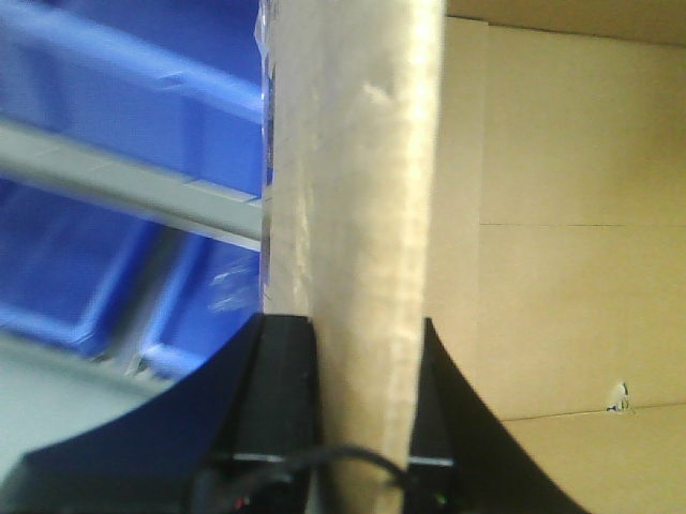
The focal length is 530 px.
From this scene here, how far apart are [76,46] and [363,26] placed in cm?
38.9

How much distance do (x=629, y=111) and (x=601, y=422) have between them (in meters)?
0.20

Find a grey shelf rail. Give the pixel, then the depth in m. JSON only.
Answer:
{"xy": [130, 182], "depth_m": 0.576}

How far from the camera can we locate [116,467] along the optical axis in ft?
0.18

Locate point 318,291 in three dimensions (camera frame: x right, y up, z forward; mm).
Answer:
(-2, -11, 101)

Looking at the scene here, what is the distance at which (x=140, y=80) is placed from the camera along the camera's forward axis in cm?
42.4

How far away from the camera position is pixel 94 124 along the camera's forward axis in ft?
1.68

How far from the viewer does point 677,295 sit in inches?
13.79

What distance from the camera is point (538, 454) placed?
1.018 ft

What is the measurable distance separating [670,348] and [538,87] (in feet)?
0.62

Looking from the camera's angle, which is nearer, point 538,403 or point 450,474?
point 450,474

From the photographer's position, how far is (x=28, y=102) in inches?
19.69

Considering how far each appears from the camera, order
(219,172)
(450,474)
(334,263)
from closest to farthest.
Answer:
(450,474)
(334,263)
(219,172)

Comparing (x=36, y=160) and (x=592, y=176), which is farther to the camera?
(x=36, y=160)

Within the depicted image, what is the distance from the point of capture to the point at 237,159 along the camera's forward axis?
51.6 centimetres

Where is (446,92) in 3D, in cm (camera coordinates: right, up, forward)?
(6.9, 8.4, 31.1)

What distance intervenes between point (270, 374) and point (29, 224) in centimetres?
96.4

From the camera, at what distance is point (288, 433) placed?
0.245 feet
